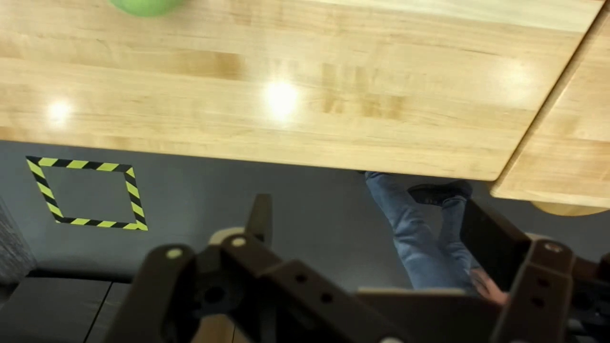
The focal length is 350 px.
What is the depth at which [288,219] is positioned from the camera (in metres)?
1.723

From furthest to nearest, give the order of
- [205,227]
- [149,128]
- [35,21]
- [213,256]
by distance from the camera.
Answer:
[205,227] → [149,128] → [35,21] → [213,256]

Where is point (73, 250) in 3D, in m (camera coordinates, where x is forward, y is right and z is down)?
(1.877, -1.244, 0.424)

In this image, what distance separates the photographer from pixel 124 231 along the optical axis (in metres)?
1.783

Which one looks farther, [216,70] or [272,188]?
[272,188]

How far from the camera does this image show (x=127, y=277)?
202.3cm

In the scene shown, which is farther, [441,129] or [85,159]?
[85,159]

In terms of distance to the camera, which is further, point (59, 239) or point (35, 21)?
point (59, 239)

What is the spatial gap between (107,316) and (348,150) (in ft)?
6.227

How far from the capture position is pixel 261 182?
1567mm

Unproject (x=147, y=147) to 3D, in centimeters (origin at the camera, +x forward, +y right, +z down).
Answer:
(38.3, -17.3, -2.6)

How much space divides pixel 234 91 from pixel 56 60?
16.2 centimetres

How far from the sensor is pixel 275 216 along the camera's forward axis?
170.8cm

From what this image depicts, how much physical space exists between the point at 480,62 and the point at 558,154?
0.550ft

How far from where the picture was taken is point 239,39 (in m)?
0.312

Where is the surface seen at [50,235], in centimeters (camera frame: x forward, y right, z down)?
(180.2, -131.5, 32.9)

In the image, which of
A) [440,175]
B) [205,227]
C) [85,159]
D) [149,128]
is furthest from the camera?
[205,227]

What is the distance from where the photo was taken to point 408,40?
31.4 centimetres

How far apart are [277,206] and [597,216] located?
1.575 m

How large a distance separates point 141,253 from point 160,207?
15.56 inches

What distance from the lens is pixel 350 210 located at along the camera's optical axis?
1.684 m

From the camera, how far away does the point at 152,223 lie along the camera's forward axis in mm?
1746

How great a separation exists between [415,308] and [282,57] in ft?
0.912
